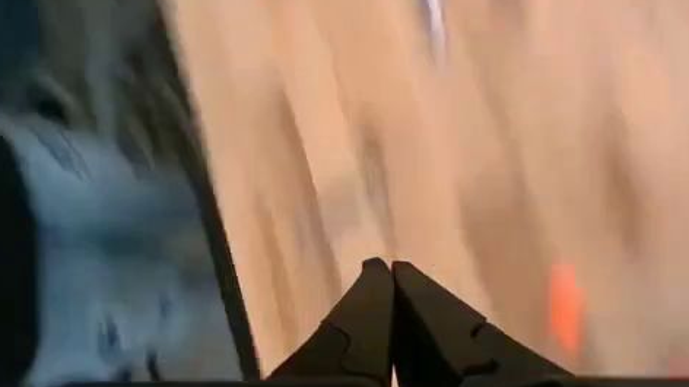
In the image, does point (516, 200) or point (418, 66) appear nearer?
point (516, 200)

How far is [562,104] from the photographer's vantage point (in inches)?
9.06

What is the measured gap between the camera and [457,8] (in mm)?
258

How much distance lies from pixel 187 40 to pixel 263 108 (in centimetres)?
10.5

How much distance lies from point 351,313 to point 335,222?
0.764 ft

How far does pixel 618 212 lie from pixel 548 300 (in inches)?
2.15

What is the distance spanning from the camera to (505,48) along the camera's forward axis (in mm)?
245

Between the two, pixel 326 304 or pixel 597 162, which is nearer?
pixel 597 162

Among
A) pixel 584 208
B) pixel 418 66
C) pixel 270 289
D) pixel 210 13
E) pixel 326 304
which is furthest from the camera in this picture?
pixel 210 13

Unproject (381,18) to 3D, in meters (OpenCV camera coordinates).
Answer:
(0.023, -0.105, 0.285)

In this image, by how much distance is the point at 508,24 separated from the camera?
24.3 cm

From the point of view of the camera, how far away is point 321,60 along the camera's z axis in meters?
0.311

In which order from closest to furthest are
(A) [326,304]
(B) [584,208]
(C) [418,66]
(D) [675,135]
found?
(D) [675,135] < (B) [584,208] < (C) [418,66] < (A) [326,304]

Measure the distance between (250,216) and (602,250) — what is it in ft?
0.763

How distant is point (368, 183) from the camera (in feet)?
0.963

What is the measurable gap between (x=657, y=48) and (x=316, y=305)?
24.0 centimetres

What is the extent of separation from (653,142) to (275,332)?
262 mm

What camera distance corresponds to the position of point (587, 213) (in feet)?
0.739

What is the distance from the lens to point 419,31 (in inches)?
10.70

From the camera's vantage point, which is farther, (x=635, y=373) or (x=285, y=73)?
(x=285, y=73)

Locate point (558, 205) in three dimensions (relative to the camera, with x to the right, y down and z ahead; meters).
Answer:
(0.106, 0.006, 0.233)

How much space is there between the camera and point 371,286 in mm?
87

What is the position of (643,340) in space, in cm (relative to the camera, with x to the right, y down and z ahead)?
(13.8, 6.8, 21.3)
